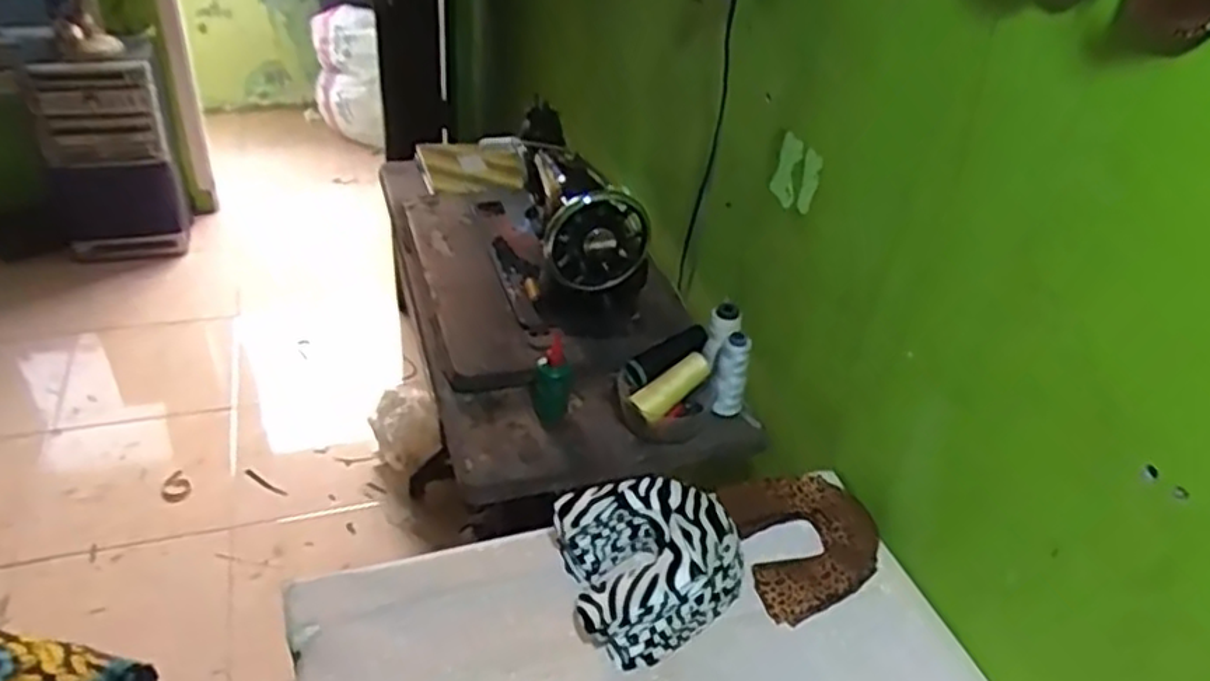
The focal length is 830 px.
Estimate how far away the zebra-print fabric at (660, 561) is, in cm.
83.1
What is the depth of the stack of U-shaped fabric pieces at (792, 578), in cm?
89.5
